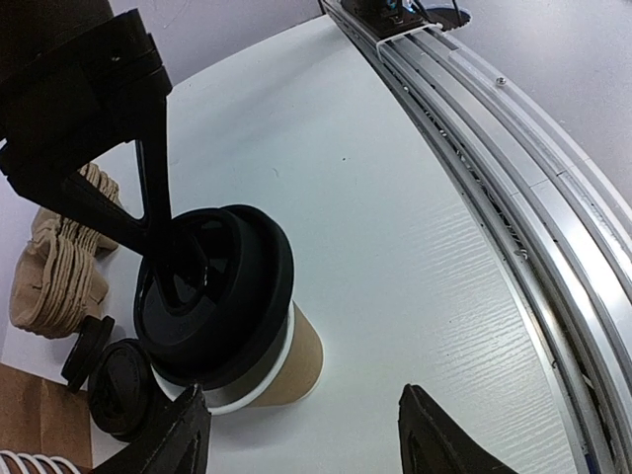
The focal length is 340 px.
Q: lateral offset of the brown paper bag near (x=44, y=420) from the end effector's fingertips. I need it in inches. left 9.5
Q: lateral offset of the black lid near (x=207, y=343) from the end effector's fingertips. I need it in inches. left 1.4
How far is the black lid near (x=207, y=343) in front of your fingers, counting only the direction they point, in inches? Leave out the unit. 1.0
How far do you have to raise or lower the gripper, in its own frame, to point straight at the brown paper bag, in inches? down 6.3
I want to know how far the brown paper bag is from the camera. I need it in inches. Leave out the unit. 8.2
